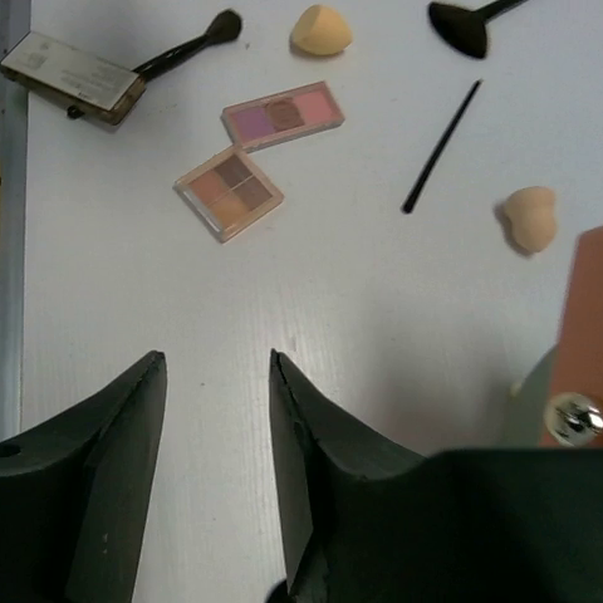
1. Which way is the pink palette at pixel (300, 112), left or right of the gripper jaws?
Right
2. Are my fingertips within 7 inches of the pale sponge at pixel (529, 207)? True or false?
False
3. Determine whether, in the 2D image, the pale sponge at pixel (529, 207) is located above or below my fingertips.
Above
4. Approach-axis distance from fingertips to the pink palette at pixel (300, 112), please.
~35.0 centimetres
